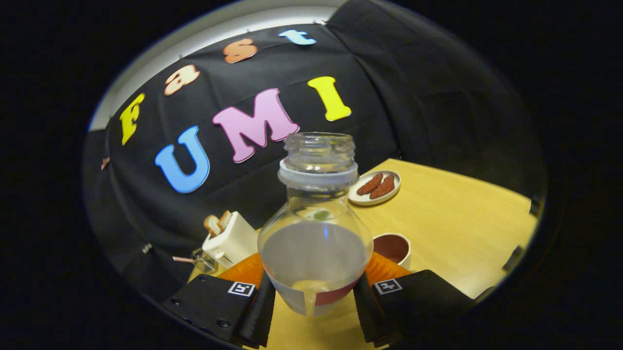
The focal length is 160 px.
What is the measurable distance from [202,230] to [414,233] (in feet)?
3.027

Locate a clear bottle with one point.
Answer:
(315, 228)

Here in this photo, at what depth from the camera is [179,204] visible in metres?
0.598

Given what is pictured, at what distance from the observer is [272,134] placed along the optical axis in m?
0.698

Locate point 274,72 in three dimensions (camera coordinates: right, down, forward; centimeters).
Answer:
(-21.2, -66.6, 63.0)

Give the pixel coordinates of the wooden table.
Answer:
(452,228)

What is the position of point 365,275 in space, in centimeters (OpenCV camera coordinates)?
(3.4, 7.3, 8.6)

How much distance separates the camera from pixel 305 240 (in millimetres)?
73

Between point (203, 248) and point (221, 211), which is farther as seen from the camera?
point (221, 211)

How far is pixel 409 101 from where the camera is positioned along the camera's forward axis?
712mm

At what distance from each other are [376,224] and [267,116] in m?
0.684

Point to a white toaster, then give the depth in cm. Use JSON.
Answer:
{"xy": [231, 239], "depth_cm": 37.3}

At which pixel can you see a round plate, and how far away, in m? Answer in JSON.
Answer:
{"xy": [375, 187], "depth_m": 0.552}

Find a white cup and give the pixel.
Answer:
(392,248)

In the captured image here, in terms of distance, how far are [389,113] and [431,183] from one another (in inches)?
25.94

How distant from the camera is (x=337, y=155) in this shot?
7.0 centimetres

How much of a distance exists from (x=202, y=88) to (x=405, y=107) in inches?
46.04

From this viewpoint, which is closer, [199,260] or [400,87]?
[199,260]

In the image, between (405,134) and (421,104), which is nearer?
(421,104)

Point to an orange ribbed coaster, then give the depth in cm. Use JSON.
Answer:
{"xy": [242, 269], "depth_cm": 9.0}

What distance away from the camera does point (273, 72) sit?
0.630 meters

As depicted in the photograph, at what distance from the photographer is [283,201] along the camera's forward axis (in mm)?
769

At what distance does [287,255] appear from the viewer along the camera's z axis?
7.3 centimetres
